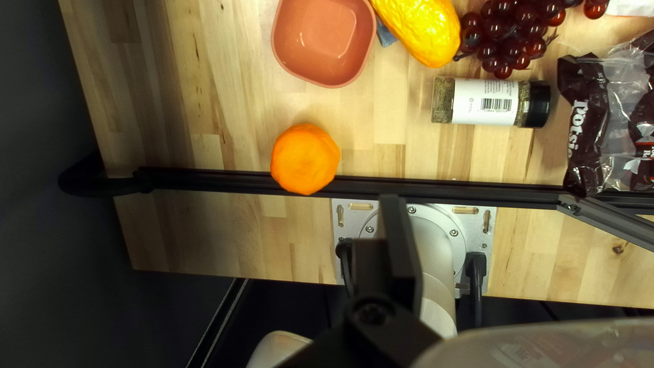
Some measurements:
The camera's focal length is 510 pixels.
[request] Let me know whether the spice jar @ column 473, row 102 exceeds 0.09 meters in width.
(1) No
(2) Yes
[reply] 1
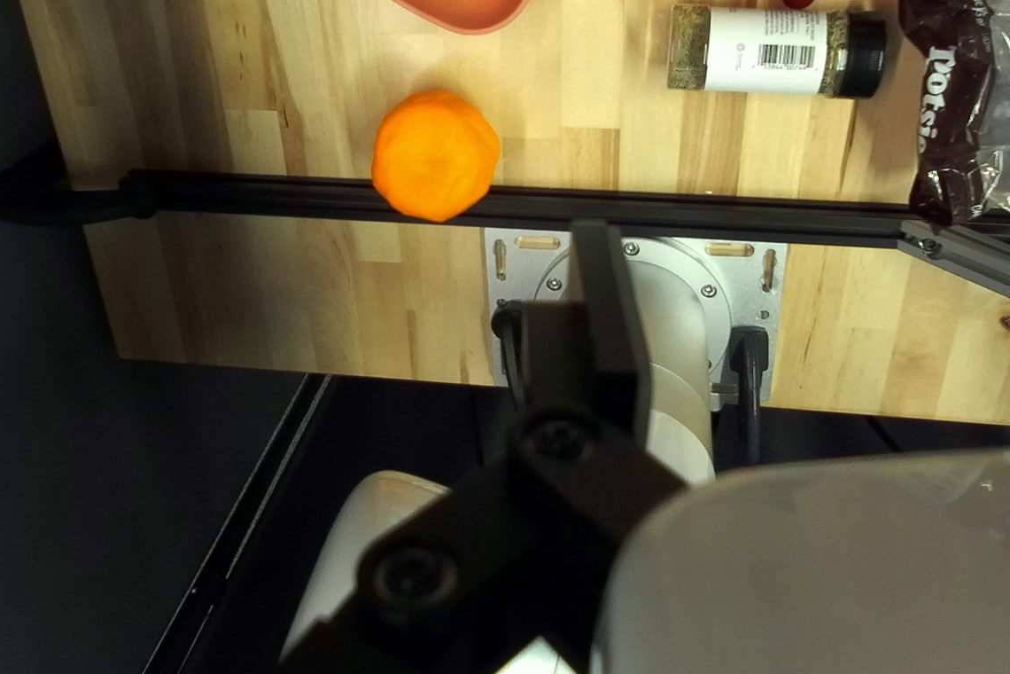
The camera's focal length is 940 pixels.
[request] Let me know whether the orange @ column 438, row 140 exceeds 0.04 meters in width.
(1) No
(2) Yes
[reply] 2
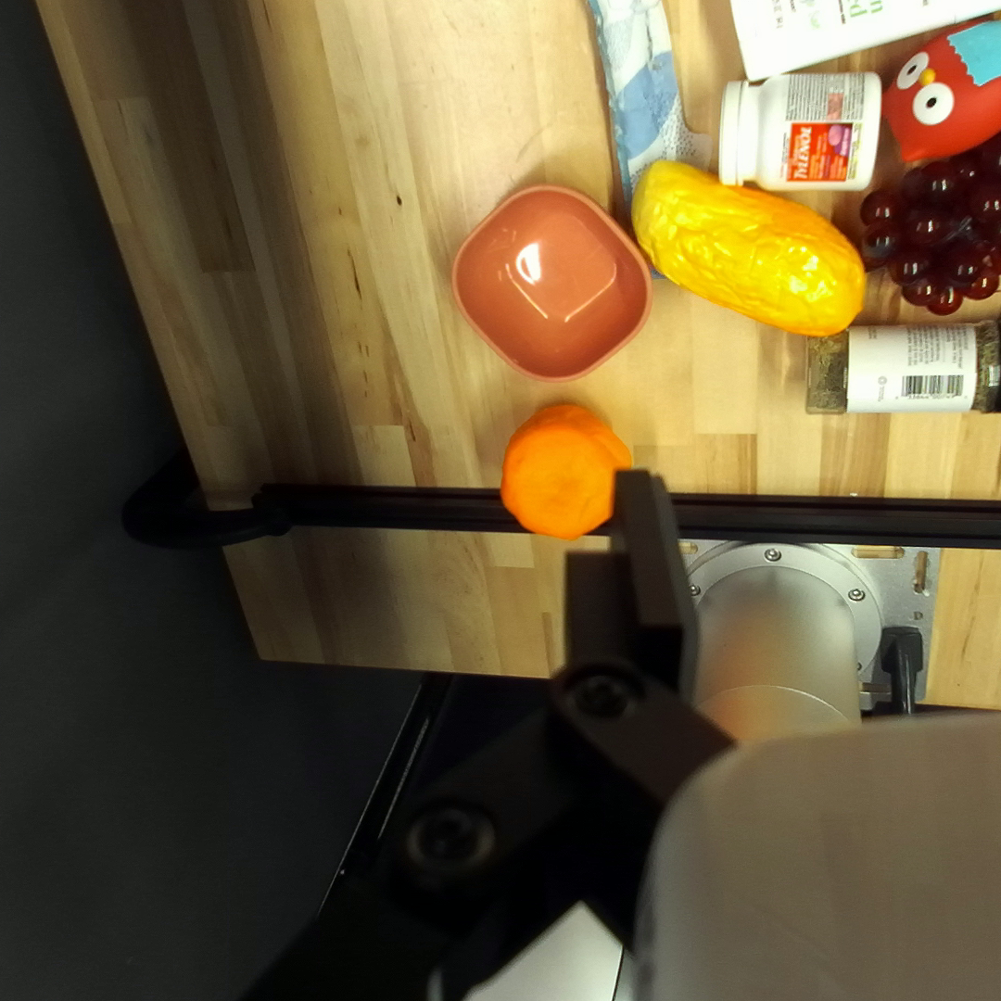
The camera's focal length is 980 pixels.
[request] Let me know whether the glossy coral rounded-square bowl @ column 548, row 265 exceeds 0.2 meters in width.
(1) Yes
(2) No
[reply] 2
